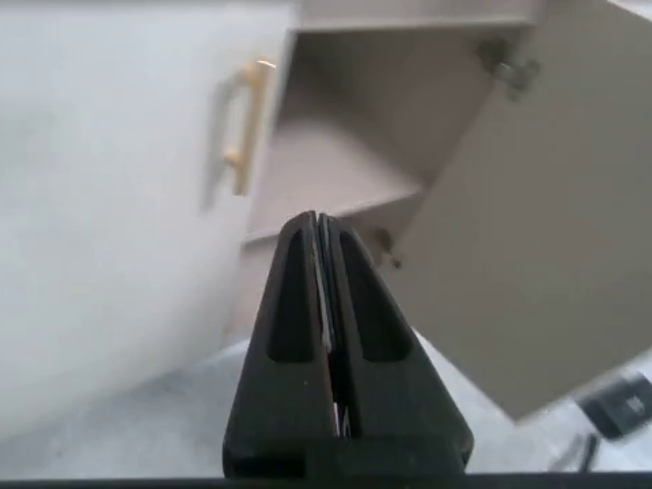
Q: Could you figure out which of the spot at (302, 114) and the spot at (629, 268) is farther away?
A: The spot at (302, 114).
Q: How far away does the spot at (213, 397) sit from the point where this was shot?
A: 83.4cm.
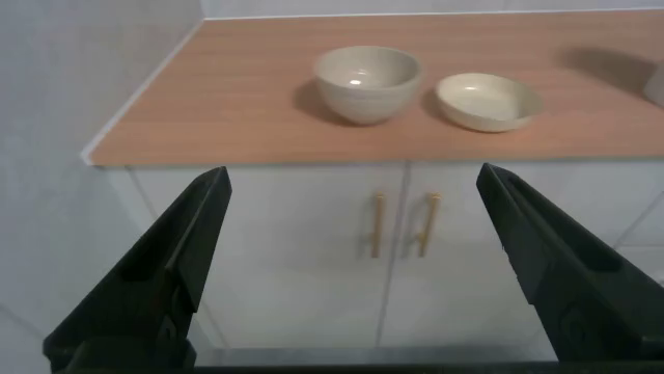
Q: Could you figure out which of the spot at (382, 355) and the spot at (363, 174) is farther away?
A: The spot at (382, 355).
Q: How far away does the spot at (30, 28) sit from the point where this was shot?
A: 34.5cm.
